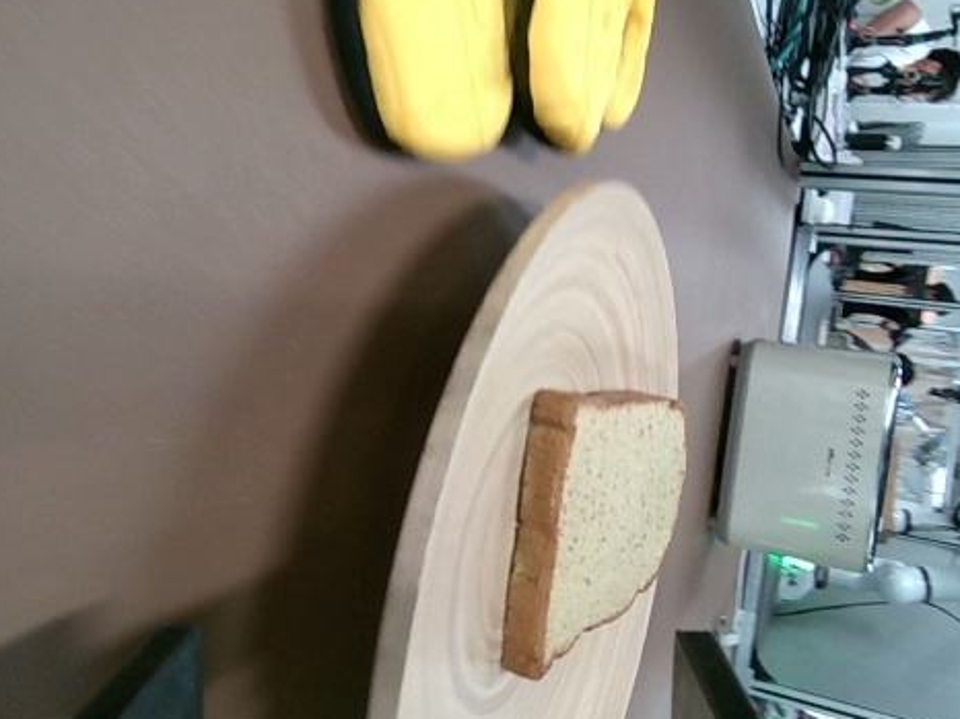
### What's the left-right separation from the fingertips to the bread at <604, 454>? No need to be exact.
That's 55 mm right.

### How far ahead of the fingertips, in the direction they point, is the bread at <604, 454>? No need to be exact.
About 151 mm along the axis.

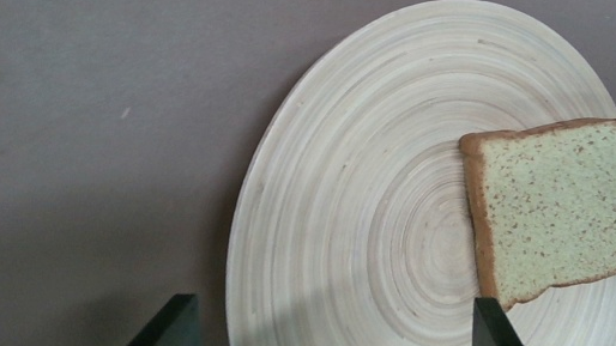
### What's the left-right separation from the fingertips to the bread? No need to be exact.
That's 142 mm right.

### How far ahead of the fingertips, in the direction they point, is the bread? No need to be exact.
About 141 mm along the axis.

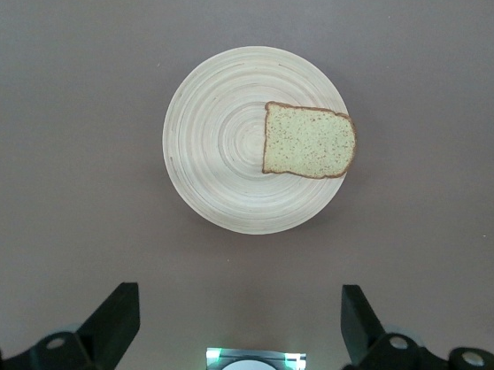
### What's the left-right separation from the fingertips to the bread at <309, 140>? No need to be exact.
That's 80 mm right.

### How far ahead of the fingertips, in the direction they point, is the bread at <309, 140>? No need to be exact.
About 376 mm along the axis.

